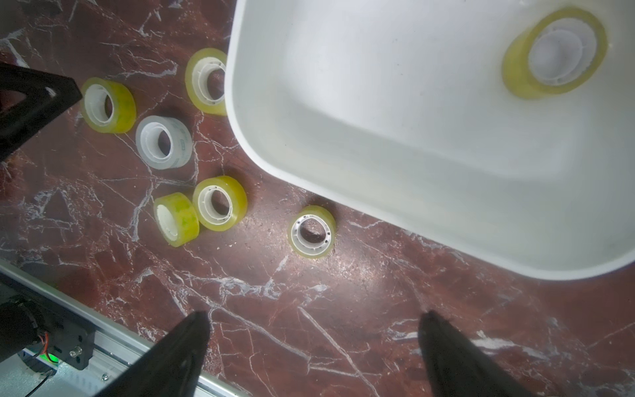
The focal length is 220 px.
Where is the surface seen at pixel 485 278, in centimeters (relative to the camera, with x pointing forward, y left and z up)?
(19.3, -15.0, -6.8)

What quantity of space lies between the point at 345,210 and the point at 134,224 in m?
0.24

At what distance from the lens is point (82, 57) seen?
228 millimetres

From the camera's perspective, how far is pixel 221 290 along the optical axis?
25.0 centimetres

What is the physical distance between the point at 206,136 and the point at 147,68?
0.274ft

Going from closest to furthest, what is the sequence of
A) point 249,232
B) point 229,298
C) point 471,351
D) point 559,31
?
point 471,351 → point 559,31 → point 249,232 → point 229,298

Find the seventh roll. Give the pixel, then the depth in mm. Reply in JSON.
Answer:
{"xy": [555, 51], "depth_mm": 150}

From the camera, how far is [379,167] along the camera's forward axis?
0.19 m

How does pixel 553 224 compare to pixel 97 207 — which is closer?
pixel 553 224

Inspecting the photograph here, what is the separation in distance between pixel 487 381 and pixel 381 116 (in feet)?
0.53

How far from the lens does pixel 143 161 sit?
0.24m

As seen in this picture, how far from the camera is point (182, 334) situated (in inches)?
3.11

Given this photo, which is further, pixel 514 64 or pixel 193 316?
pixel 514 64

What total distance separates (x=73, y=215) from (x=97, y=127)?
0.13 meters

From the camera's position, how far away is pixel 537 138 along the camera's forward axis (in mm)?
163

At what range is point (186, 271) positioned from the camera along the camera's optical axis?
0.835 feet

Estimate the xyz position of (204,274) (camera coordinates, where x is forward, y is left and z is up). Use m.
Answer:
(0.251, 0.121, -0.083)

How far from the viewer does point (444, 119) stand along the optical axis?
172 millimetres
